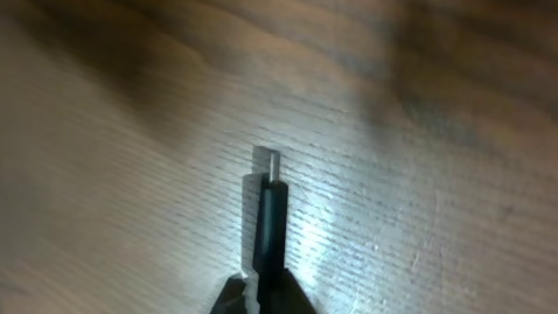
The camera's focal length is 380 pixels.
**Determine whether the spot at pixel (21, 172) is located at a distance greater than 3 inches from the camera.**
yes

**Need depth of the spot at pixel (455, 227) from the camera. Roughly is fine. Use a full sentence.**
Relative to the camera, the spot at pixel (455, 227) sits at a depth of 6 inches.

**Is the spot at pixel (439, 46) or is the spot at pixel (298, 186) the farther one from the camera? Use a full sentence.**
Of the spot at pixel (439, 46) and the spot at pixel (298, 186), the one sitting further away is the spot at pixel (298, 186).

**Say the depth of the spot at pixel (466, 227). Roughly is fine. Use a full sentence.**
In camera coordinates, the spot at pixel (466, 227) has a depth of 6 inches.

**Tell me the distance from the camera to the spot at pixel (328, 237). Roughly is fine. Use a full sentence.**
The distance between the camera and the spot at pixel (328, 237) comes out to 6 inches.

